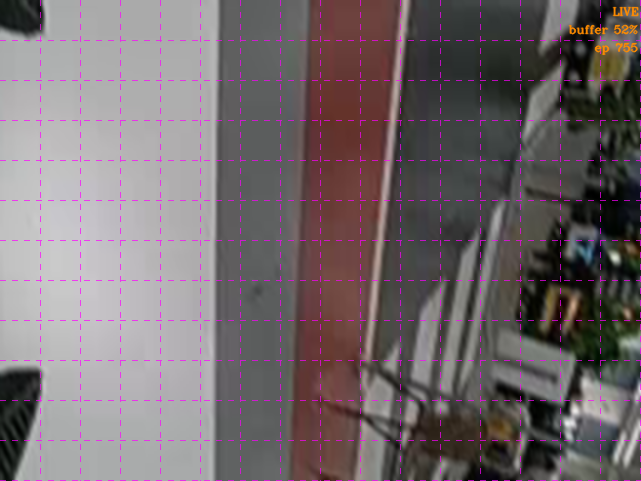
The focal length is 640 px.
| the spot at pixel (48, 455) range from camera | 1.4 ft. |
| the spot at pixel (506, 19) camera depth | 15.8 ft. |
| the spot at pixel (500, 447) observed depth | 30.5 ft. |
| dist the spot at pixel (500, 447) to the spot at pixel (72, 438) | 31.7 ft. |
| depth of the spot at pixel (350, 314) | 11.3 ft. |
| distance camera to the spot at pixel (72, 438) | 1.4 ft. |
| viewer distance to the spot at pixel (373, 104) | 9.6 ft. |
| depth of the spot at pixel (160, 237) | 1.5 ft. |
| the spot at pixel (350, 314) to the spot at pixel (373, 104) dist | 3.7 ft. |
